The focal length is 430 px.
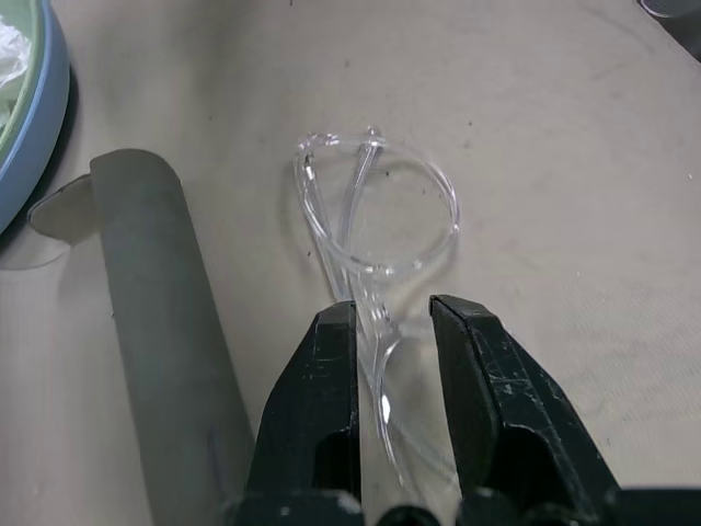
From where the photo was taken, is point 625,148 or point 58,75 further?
point 58,75

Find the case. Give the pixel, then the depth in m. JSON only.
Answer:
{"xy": [153, 319], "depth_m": 0.116}

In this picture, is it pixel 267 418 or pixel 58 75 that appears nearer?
pixel 267 418

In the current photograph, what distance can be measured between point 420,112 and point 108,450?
5.79 inches

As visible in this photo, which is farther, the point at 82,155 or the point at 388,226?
the point at 82,155

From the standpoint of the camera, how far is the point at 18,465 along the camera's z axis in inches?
5.36

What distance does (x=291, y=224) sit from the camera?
14.4 centimetres

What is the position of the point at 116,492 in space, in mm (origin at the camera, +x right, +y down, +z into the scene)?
(-68, 66, 124)

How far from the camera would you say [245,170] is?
0.511ft

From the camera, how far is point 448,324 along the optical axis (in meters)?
0.09

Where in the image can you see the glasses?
[377, 225]

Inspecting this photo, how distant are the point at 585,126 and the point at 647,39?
0.04 meters

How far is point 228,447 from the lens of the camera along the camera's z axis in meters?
0.10

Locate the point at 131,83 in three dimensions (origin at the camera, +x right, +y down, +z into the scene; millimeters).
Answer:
(-94, -80, 185)

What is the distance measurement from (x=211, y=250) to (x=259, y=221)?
0.063 ft

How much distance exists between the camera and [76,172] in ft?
0.58

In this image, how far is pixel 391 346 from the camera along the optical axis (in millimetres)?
122

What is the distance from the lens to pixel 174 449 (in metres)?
0.11

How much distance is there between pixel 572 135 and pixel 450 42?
56 millimetres
